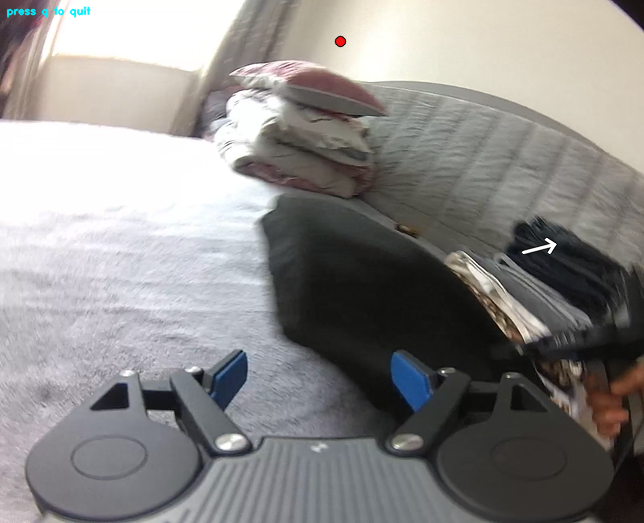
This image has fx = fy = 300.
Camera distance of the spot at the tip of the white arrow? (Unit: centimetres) 44.4
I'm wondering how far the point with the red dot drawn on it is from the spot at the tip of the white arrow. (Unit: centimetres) 204.1
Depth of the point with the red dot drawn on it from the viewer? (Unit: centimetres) 161.9
